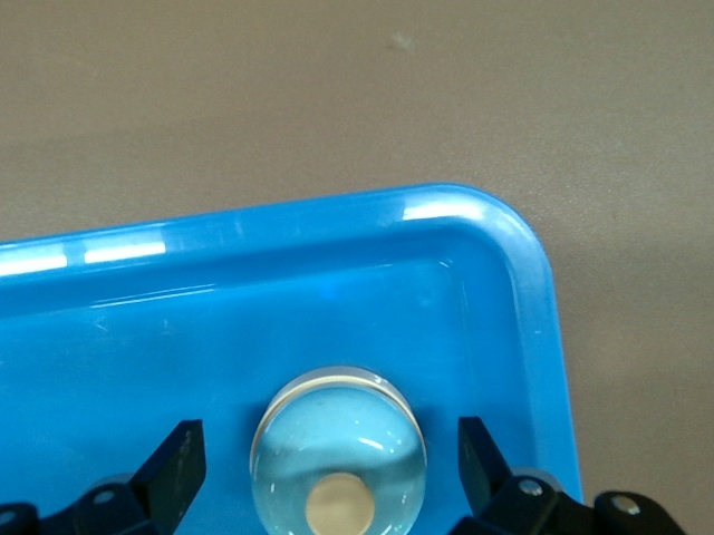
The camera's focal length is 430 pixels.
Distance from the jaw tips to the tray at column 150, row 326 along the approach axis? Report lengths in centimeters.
0.6 centimeters.
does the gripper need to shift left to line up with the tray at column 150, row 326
Yes.
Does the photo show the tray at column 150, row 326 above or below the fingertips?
Above.
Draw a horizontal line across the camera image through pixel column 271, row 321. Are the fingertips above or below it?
Below.
